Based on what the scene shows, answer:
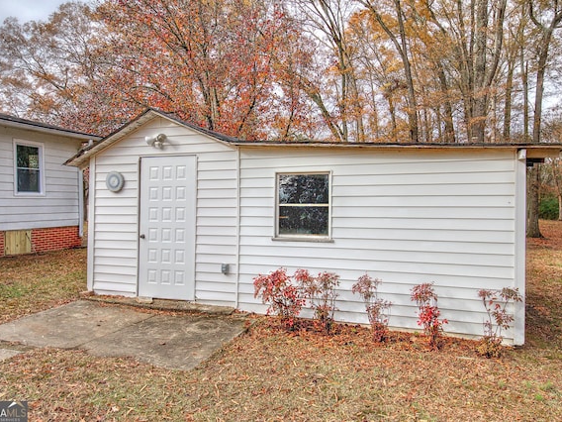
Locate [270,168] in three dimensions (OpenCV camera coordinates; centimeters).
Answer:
(-16, -65, 536)

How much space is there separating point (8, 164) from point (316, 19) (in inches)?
507

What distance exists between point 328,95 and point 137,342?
13.3 metres

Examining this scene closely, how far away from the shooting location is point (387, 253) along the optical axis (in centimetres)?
479

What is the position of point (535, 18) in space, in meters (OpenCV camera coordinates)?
(9.82, -7.42, 13.36)

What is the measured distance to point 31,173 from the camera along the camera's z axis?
9.75m

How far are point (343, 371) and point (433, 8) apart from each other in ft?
50.1

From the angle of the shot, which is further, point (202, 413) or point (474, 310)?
point (474, 310)

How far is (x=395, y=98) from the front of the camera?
14.4 metres

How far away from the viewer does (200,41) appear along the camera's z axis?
11446 millimetres

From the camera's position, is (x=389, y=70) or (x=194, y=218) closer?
(x=194, y=218)

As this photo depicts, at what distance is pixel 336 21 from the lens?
49.7 feet

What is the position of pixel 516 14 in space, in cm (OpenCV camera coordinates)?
(921, -767, 1353)

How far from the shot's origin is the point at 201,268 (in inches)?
222

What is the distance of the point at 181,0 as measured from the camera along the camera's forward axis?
11228 mm

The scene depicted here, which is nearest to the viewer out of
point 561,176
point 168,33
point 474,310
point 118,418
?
point 118,418

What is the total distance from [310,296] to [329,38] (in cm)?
1407

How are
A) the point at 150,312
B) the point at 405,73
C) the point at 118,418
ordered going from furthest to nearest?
the point at 405,73 → the point at 150,312 → the point at 118,418

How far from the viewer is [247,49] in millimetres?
11829

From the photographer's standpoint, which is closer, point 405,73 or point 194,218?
point 194,218

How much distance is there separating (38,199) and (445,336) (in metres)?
10.7

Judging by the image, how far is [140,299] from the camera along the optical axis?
589cm

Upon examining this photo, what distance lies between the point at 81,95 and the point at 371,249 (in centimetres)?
1613
